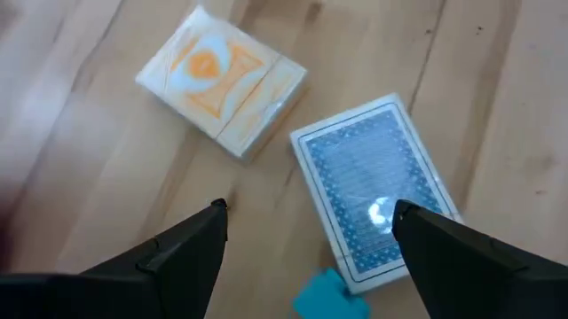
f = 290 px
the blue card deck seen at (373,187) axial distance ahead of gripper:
0.039 m
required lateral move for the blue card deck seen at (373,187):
right
